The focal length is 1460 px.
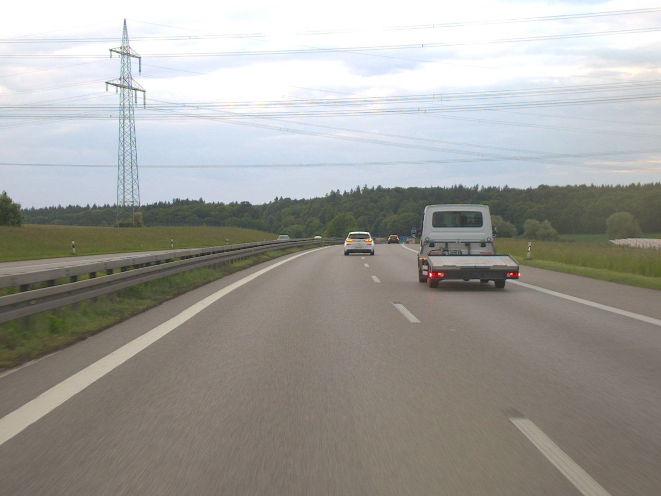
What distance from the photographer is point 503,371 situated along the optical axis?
15746 millimetres

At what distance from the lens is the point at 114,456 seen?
975 centimetres

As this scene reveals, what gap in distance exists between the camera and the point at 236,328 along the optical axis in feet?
72.8

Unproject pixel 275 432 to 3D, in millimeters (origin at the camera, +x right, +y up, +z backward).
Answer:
(-418, -1382, -11031)

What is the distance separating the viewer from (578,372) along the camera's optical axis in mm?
15896

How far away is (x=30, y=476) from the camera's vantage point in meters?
9.06

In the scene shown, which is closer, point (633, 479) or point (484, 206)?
point (633, 479)

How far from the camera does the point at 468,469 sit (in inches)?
370

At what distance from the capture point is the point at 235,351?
59.9 ft

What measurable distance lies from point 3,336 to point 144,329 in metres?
4.16

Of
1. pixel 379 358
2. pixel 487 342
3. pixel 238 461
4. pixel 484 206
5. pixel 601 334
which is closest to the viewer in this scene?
pixel 238 461

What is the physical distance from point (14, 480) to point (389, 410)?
4299 mm

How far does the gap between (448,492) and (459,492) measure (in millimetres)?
75

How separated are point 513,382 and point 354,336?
6.30m

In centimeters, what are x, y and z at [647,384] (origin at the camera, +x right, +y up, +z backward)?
(315, -135, -1456)

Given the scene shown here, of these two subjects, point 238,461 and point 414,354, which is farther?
point 414,354

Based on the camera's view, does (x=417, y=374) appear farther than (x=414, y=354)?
No

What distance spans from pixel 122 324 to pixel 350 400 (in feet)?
33.1

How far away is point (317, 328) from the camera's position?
73.3 feet

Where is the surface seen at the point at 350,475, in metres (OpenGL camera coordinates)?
(0.12, -1.41, -9.11)

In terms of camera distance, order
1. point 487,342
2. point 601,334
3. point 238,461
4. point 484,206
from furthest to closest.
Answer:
point 484,206 > point 601,334 > point 487,342 > point 238,461

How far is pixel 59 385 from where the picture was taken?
14078 millimetres

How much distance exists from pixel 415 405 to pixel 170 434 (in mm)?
2629
